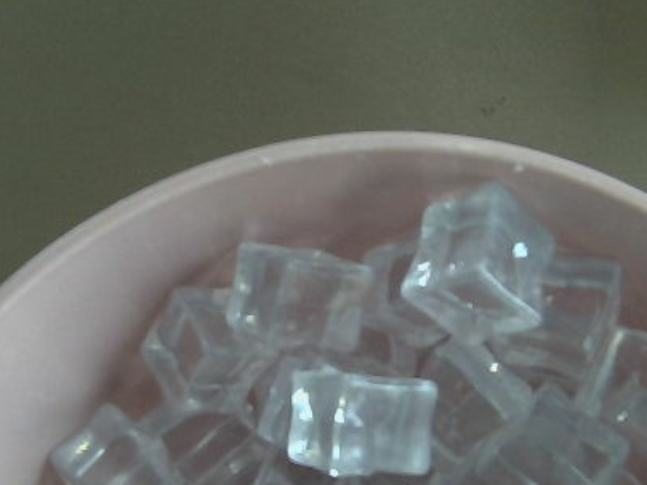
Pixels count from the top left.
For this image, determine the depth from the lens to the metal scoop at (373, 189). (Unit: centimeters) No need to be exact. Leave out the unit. Not in frame.
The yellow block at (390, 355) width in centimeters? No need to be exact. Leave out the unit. Can't see any yellow block.
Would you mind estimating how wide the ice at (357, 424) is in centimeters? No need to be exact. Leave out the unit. 3
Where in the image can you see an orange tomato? Orange tomato not found.
